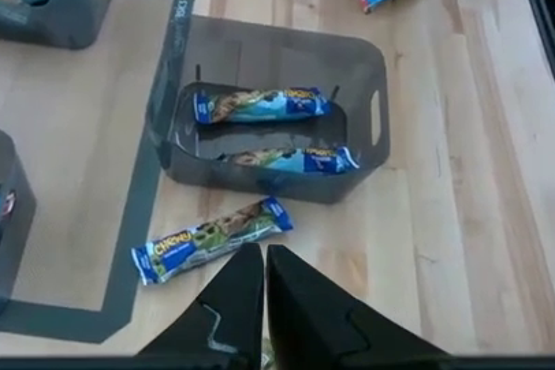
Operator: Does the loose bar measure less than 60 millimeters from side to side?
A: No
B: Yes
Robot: B
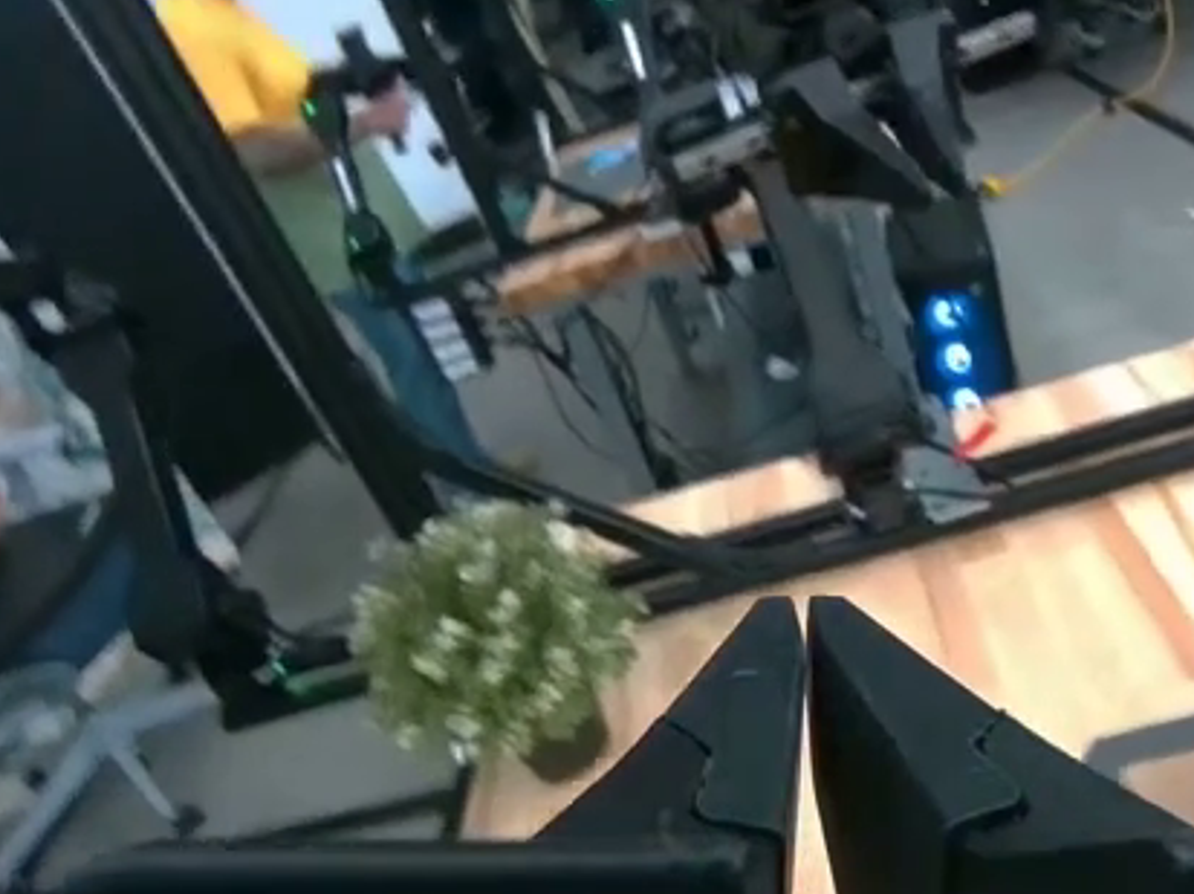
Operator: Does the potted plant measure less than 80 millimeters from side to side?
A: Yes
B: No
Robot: B
